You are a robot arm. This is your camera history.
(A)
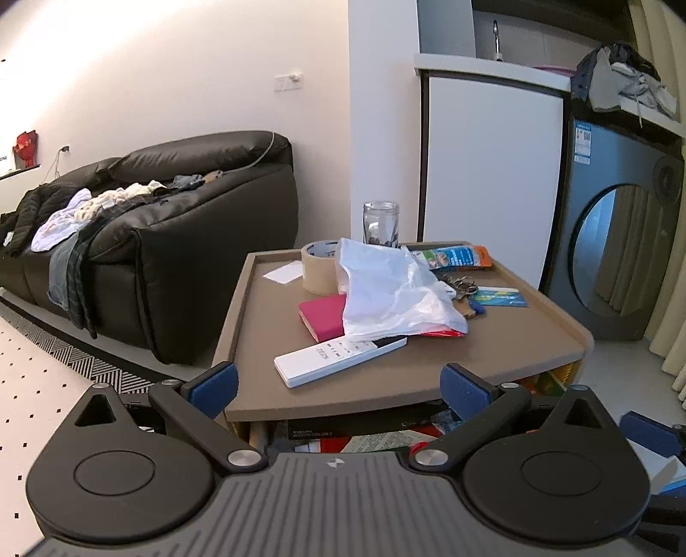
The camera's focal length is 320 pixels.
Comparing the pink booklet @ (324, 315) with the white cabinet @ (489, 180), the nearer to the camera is the pink booklet.
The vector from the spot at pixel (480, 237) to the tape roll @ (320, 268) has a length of 778 millimetres.
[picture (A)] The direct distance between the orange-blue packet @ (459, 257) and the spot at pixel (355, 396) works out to 340 millimetres.
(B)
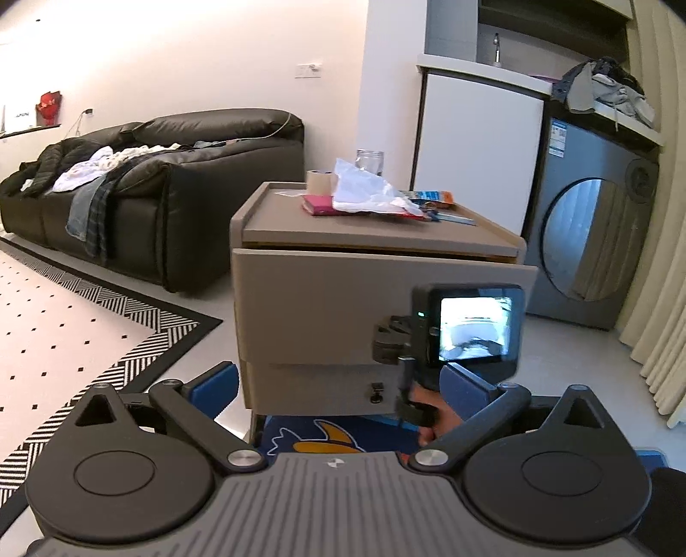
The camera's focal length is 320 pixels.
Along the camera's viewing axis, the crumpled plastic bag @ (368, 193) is 523 millimetres out.
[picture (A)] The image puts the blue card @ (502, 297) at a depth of 430 millimetres.
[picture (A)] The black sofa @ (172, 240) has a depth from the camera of 751 millimetres.
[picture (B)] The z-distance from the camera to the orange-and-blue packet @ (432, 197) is 654 millimetres.
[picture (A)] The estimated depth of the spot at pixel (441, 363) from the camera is 310 millimetres.
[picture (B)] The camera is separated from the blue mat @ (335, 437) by 616 millimetres.
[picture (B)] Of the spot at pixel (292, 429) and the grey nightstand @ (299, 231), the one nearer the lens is the grey nightstand @ (299, 231).
